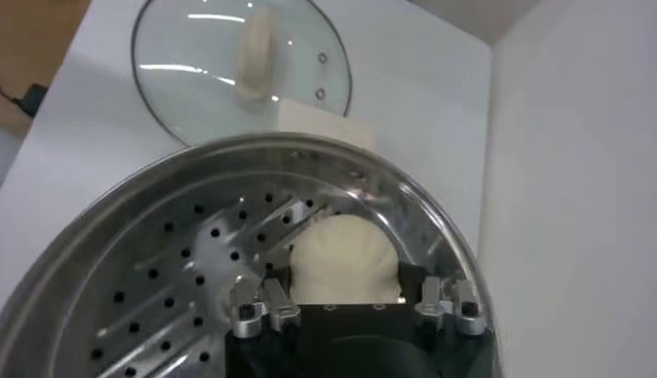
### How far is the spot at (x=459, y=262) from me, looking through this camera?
About 26.3 cm from the camera.

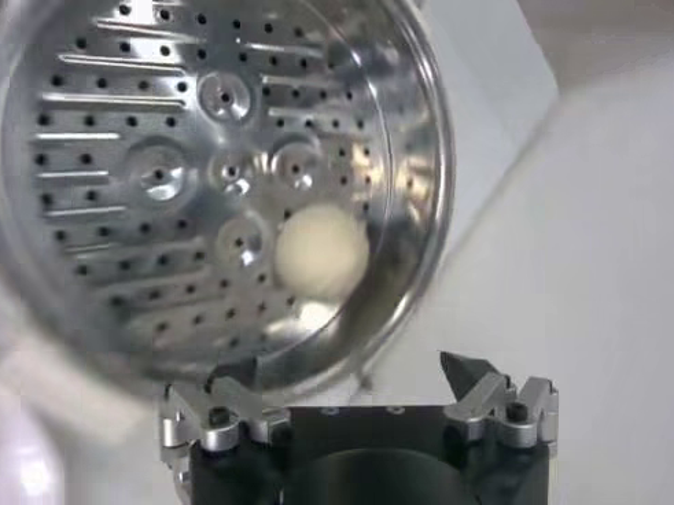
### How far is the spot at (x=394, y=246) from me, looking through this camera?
About 37.3 cm from the camera.

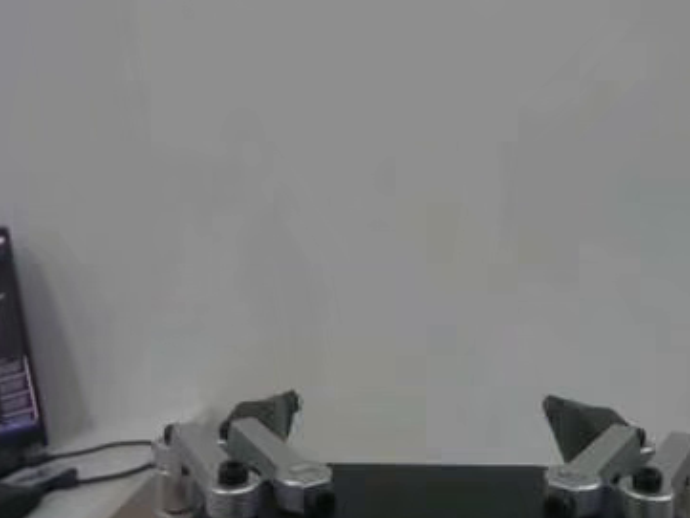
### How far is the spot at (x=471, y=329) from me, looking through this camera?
About 68.0 cm from the camera.

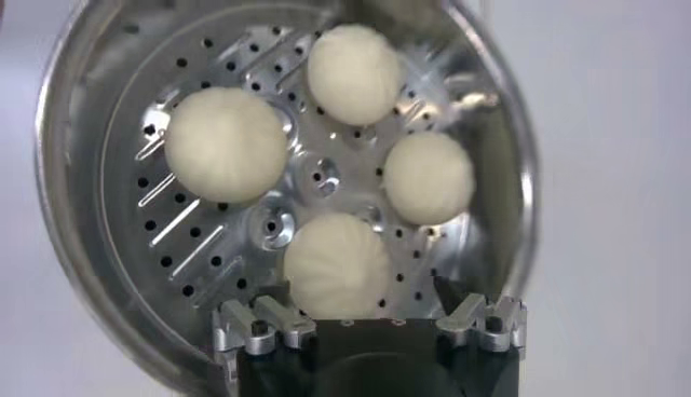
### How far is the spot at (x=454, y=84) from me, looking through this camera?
About 30.3 cm from the camera.

